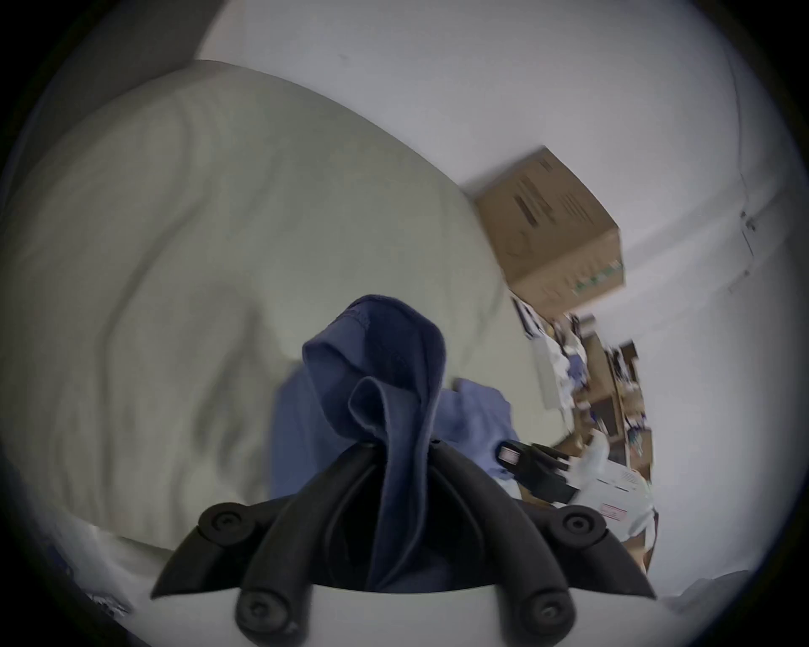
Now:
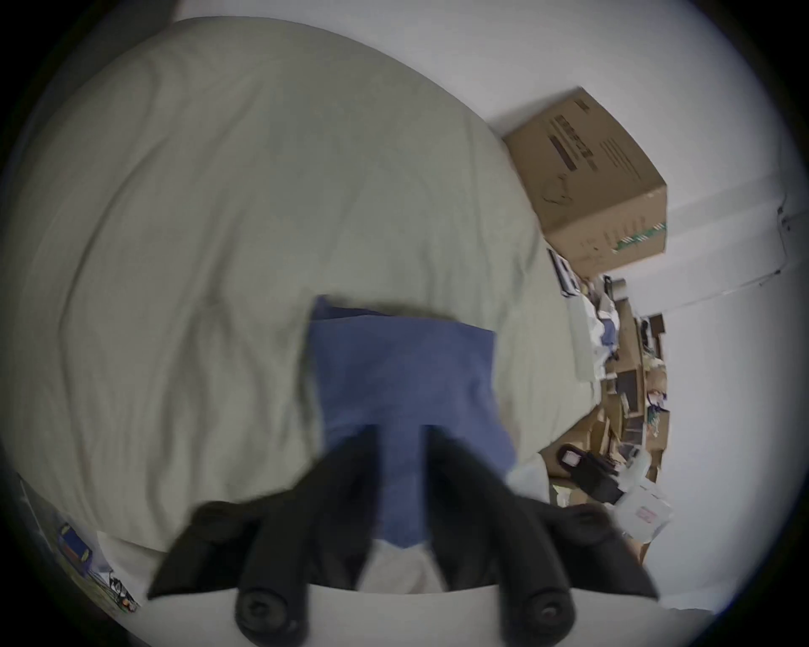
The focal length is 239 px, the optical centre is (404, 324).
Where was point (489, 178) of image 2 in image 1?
[457, 238]
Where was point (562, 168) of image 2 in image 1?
[524, 224]
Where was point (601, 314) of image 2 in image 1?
[566, 349]
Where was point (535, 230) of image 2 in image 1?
[499, 281]
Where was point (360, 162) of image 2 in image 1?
[349, 233]
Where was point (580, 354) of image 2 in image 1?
[545, 386]
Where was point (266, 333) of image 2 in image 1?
[283, 366]
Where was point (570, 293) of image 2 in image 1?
[534, 335]
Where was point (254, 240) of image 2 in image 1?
[272, 295]
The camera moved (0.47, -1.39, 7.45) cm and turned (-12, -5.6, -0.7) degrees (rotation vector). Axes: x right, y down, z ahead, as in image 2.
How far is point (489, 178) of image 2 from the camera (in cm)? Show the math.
Same point in image 1: (457, 238)
Lens distortion: too large to triangulate
Depth by eye ≈ 51.7 cm
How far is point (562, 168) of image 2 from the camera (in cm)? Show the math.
Same point in image 1: (524, 224)
Lens distortion: too large to triangulate
Depth by eye ≈ 62.3 cm
